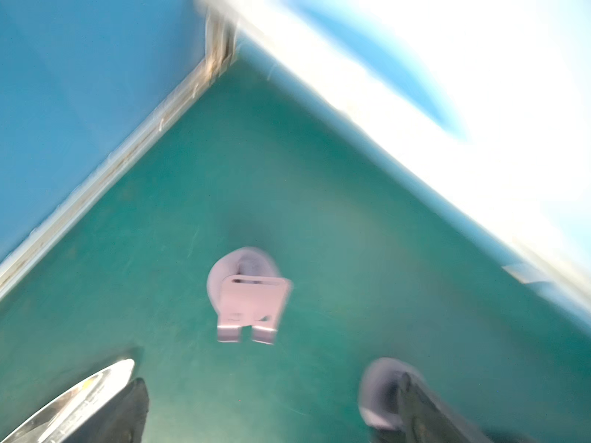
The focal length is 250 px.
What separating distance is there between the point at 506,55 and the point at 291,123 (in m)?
0.236

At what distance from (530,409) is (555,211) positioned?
26.9 centimetres

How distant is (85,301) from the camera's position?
228 mm

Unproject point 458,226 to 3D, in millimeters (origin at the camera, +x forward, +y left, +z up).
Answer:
(426, -256, -10)

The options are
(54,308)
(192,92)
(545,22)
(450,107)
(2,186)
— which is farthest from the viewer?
(192,92)

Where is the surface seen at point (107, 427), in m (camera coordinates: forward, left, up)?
(0.058, 0.052, -0.053)

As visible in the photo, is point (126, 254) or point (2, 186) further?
point (126, 254)

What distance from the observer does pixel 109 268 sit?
0.245m

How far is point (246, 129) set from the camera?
0.357 meters

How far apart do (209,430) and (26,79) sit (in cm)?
33.3

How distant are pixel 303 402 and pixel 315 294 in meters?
0.116

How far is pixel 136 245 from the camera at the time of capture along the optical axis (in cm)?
26.1

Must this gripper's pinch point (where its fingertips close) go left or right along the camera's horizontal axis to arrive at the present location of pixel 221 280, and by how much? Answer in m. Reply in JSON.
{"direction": "left", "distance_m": 0.079}

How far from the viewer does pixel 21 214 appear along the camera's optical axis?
0.703 ft

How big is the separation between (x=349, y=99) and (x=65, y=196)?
34.1 cm

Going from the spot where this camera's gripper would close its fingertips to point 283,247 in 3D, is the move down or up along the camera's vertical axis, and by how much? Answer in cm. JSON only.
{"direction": "up", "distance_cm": 2.5}

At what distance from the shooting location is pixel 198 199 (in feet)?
0.989

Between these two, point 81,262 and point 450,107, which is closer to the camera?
point 81,262

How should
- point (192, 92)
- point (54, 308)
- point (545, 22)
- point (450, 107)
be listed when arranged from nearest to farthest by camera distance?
point (54, 308)
point (545, 22)
point (450, 107)
point (192, 92)

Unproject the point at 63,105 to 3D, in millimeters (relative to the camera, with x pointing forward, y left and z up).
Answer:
(217, 214, 99)

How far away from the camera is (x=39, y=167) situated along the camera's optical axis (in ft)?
0.708

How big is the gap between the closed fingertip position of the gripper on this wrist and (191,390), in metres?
0.209

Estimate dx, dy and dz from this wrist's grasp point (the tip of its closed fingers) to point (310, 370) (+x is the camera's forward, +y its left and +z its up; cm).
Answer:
(19.7, -2.7, -10.7)

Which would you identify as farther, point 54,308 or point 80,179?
point 80,179

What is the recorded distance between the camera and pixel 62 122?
222mm

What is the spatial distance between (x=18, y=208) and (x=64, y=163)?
0.056m

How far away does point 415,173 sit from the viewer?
34.0cm
